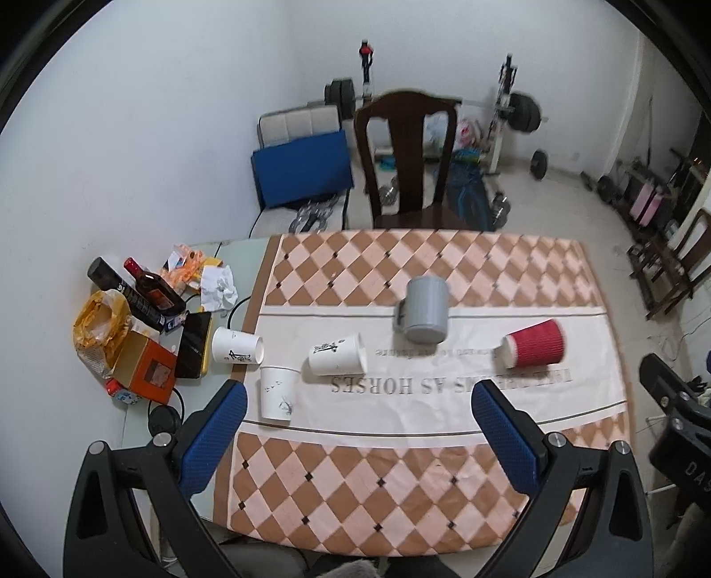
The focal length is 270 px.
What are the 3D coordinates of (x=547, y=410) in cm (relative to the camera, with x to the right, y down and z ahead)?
(37.6, 21.6, 41.3)

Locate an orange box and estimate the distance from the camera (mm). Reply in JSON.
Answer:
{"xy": [144, 371], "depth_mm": 419}

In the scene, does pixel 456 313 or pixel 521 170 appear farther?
pixel 521 170

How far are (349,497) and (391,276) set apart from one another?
0.47 meters

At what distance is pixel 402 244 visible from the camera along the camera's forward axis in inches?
25.99

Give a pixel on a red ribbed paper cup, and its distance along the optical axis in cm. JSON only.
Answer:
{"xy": [535, 343], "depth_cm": 41.8}

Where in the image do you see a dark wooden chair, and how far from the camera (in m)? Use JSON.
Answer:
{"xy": [406, 155], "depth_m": 1.002}

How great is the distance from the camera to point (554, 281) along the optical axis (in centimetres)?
56.2

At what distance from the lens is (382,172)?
2.13 meters

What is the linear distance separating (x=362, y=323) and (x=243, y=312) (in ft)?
0.92

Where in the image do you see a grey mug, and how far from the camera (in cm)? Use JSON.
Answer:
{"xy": [424, 308], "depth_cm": 47.3}

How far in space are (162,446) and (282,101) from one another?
1.85 m

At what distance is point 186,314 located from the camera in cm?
59.9

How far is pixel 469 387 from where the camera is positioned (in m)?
0.47

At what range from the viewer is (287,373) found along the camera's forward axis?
1.474 feet

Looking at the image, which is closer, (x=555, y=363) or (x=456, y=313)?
(x=555, y=363)

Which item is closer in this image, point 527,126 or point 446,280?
point 446,280

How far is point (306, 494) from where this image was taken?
38.8 centimetres

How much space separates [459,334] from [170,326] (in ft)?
2.27

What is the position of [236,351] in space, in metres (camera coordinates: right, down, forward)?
(-0.234, 0.096, 0.484)

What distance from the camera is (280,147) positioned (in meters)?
1.11
